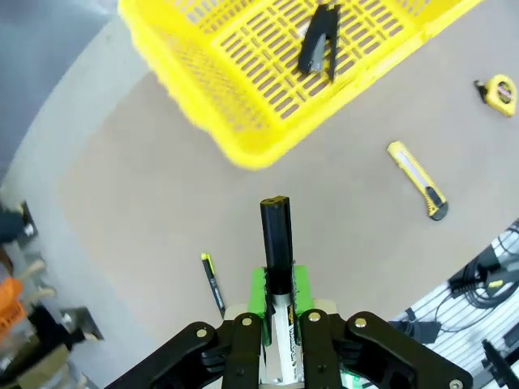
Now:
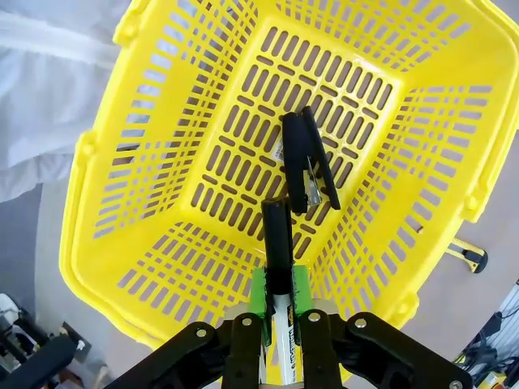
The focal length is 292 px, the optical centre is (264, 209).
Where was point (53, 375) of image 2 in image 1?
out of view
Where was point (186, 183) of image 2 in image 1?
[225, 27]
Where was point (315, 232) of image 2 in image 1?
[305, 100]
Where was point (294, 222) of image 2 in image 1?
[293, 85]
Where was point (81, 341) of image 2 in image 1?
[30, 225]
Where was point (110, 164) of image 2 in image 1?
out of view
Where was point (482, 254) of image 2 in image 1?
[443, 200]
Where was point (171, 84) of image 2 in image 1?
out of view
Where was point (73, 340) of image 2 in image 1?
[24, 222]
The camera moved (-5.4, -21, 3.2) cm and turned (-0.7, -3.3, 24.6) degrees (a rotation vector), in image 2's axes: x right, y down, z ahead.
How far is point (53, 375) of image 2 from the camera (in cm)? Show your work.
Same point in image 1: out of view, so can't triangulate
Depth ≈ 146.3 cm
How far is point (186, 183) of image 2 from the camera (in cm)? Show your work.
Same point in image 1: (225, 27)
Lens distortion: too large to triangulate
Depth ≈ 36.5 cm
